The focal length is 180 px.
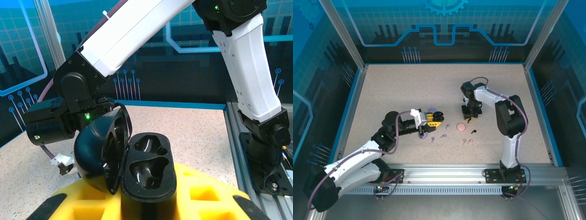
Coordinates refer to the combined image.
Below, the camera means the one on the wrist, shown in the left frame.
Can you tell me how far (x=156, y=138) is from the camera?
9.5 centimetres

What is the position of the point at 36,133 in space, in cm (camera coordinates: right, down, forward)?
(-17.2, 3.7, 27.8)

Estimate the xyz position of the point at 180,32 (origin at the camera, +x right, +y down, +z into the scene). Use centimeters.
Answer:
(12.1, -27.7, 63.9)

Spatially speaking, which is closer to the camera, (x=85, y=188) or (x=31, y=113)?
(x=85, y=188)

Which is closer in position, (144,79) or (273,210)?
(273,210)

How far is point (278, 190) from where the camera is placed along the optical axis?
348 millimetres

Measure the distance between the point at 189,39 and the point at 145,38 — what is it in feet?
1.486

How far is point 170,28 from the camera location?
2.101ft

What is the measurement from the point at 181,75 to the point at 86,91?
0.529 metres

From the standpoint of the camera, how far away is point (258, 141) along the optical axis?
15.49 inches

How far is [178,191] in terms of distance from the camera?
6.6cm

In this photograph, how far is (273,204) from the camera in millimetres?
336

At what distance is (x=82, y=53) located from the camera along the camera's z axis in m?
0.234

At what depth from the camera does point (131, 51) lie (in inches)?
9.81

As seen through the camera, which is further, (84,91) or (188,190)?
(84,91)

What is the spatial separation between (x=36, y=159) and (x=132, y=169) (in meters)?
0.552

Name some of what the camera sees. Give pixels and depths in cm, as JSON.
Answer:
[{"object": "open black charging case", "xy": [149, 170], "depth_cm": 7.7}]

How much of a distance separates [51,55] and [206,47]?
65.8 centimetres
